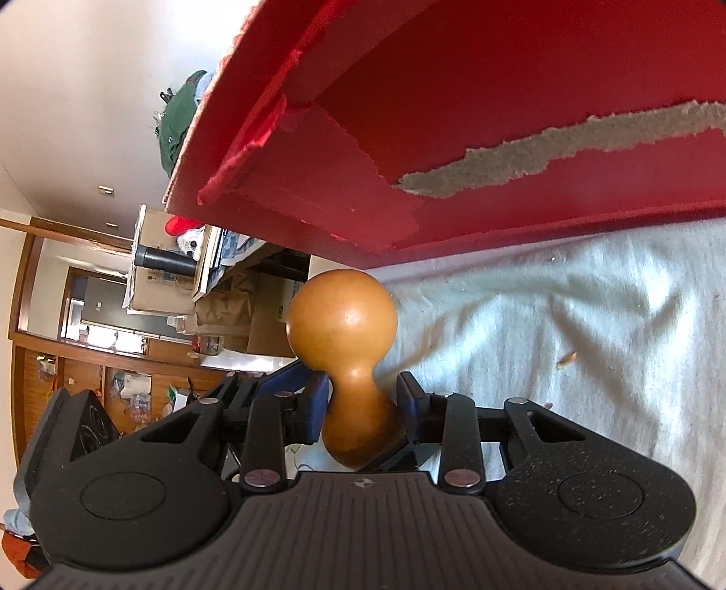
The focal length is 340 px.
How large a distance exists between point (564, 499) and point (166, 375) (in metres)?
2.66

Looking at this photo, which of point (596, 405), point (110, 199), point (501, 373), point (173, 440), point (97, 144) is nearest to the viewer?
point (173, 440)

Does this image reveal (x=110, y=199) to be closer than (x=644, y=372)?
No

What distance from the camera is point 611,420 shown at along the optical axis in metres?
0.09

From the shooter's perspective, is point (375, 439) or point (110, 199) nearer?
point (375, 439)

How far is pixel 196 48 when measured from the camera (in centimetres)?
57.2

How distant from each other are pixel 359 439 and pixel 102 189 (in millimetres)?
1767

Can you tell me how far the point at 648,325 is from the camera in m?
0.08

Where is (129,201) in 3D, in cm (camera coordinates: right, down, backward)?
(-118.5, -47.2, -138.5)

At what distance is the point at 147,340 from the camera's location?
3261 millimetres

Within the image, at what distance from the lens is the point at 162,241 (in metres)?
1.01

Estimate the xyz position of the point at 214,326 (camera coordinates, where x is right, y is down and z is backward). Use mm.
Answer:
(-572, 123, -1226)

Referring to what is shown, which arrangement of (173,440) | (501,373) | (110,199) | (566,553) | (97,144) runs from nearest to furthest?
(566,553) → (173,440) → (501,373) → (97,144) → (110,199)

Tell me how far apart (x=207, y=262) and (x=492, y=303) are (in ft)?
2.20

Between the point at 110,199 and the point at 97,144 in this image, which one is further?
the point at 110,199

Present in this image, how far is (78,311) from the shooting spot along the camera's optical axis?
283.0 cm

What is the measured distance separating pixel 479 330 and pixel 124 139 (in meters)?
1.30

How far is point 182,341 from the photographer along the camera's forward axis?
326.4cm

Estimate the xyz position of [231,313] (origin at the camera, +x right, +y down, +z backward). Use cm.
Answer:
(-50.5, 7.0, -124.9)

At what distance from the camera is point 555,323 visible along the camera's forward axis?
0.12 meters

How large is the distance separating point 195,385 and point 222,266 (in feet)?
6.57

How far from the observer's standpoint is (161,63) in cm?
59.7

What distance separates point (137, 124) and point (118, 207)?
85.7cm
